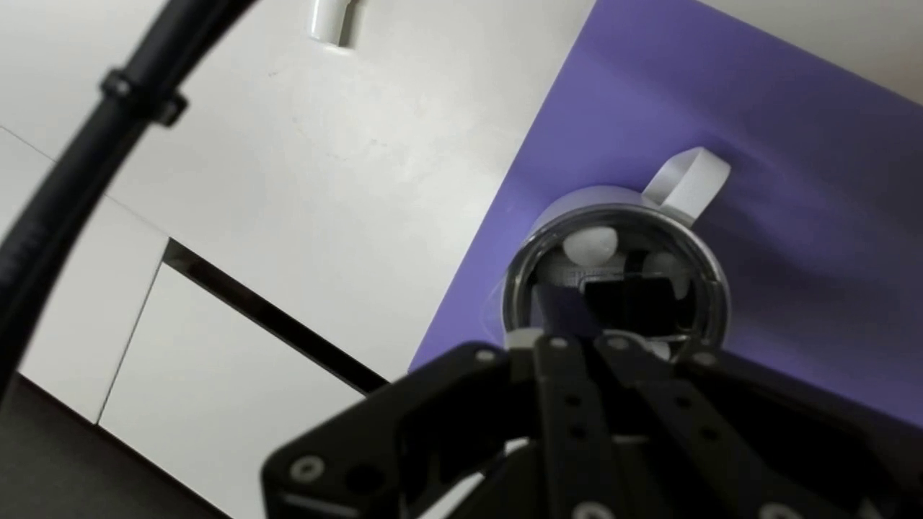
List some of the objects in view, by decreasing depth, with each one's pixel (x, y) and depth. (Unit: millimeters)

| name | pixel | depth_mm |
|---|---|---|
| purple mat | [815, 228] | 268 |
| white mug | [688, 182] | 203 |

